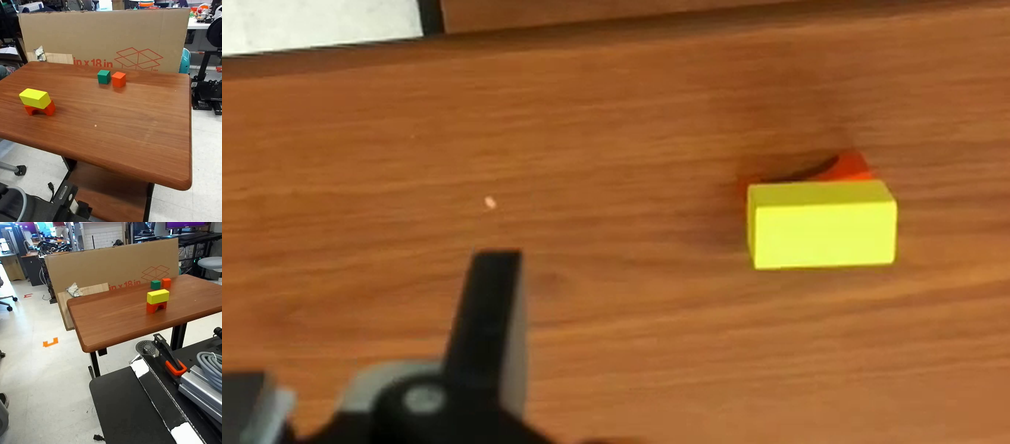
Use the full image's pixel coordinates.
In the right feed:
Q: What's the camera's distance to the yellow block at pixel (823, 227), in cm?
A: 46.1
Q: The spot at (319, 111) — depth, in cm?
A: 50.6
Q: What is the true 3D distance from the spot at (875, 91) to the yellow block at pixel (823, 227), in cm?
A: 8.0
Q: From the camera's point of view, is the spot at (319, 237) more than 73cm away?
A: no
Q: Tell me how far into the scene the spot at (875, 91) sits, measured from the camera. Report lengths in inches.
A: 19.6
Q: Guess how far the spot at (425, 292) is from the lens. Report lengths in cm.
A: 53.8
